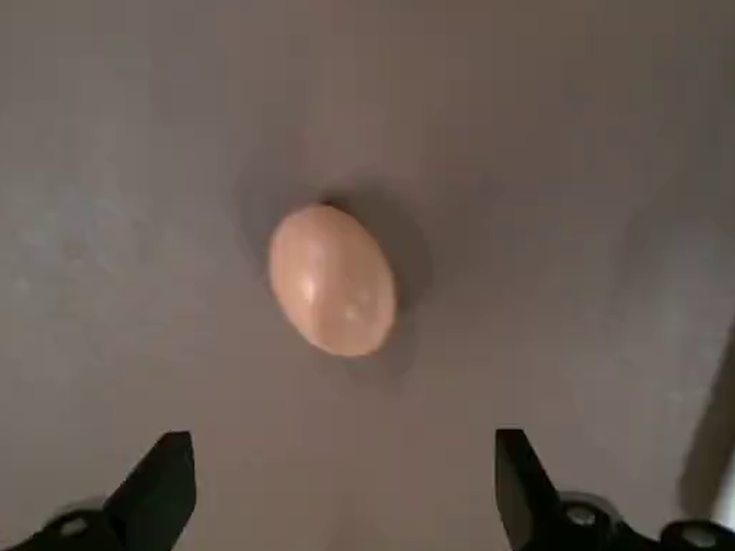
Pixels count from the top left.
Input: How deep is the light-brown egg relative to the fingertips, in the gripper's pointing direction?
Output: approx. 4.6 cm
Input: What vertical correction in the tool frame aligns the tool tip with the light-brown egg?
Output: 3.8 cm up
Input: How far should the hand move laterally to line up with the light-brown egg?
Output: 0.9 cm to the left
